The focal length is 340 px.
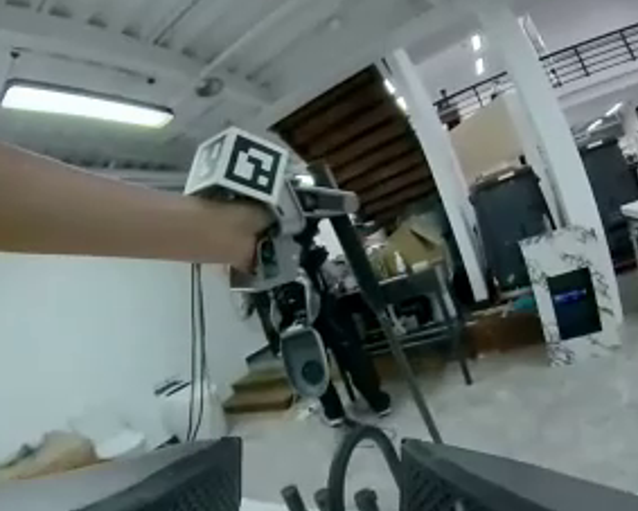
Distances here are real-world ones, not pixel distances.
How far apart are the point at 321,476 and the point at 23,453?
6.414 ft

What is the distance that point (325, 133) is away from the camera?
374.0cm

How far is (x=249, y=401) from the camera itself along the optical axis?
3.110 metres

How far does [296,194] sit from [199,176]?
0.334ft

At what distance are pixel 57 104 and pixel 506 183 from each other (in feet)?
10.235

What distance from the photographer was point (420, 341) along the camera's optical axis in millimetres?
2406

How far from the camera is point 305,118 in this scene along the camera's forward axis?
3.552m

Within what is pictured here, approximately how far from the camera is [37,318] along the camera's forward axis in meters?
2.224

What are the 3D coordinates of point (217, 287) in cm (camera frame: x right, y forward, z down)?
(-122.7, 398.7, 37.5)

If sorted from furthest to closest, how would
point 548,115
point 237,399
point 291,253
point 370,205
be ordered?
point 370,205 → point 237,399 → point 548,115 → point 291,253

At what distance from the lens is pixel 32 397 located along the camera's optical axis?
1.987 m

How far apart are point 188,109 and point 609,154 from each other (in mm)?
3513

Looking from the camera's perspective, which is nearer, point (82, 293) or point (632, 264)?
point (632, 264)

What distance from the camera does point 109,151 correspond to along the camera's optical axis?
2942 millimetres

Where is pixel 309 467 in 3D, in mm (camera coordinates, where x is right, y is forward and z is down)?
(-55, 1854, 1297)

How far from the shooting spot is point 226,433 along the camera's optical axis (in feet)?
8.915

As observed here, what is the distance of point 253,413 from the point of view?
9.964 feet

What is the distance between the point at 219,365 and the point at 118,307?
1.314m

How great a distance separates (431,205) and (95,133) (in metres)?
3.392

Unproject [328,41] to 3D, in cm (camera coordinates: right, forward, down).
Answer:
(7.6, 265.3, -183.1)

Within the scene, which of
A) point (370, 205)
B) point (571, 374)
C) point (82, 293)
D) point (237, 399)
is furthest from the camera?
point (370, 205)

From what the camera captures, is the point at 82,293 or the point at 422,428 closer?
the point at 422,428

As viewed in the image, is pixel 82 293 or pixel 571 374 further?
pixel 82 293
